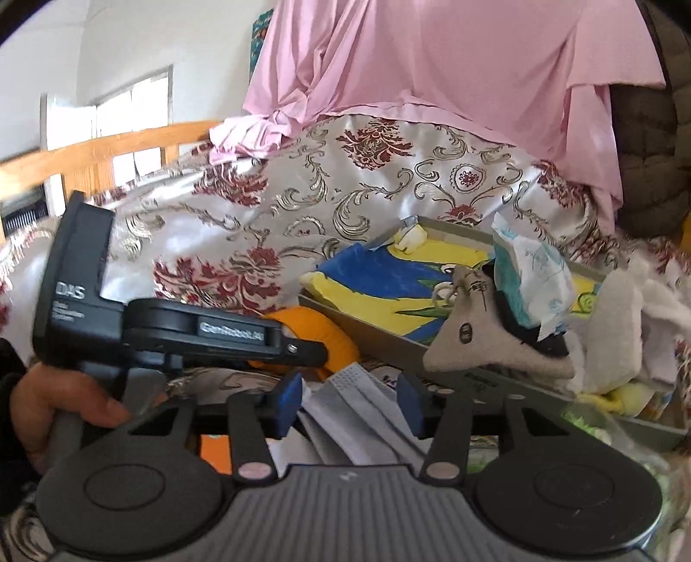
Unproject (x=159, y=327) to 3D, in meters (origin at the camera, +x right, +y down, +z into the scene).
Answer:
(-0.081, 0.012, 0.119)

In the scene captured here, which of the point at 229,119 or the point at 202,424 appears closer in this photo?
the point at 202,424

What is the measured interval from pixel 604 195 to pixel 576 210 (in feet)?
0.366

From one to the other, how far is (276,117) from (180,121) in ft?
2.464

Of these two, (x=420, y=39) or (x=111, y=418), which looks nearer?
(x=111, y=418)

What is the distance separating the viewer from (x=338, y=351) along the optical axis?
0.748ft

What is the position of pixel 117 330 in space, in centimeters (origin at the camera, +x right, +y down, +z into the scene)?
(-10.2, 1.4, 11.3)

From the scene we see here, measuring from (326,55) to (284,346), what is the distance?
3.278 feet

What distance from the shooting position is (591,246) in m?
0.422

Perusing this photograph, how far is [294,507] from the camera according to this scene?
46 mm

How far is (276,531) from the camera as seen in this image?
4.0cm

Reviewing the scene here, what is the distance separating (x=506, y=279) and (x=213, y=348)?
0.613 ft

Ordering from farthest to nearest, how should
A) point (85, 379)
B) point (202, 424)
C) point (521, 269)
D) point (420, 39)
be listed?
point (420, 39)
point (521, 269)
point (85, 379)
point (202, 424)

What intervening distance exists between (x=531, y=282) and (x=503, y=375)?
6.2 centimetres

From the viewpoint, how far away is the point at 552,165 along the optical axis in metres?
0.496

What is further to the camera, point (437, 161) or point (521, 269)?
point (437, 161)

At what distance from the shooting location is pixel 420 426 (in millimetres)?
85

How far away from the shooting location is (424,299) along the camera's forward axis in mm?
326

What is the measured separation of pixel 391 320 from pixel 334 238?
172 mm

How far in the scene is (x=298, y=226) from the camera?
45.2 centimetres

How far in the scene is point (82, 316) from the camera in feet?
0.331

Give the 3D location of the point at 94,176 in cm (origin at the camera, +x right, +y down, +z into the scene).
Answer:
(-47.8, -22.9, 42.1)

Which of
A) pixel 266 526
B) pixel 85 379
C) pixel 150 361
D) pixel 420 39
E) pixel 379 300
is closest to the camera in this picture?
pixel 266 526
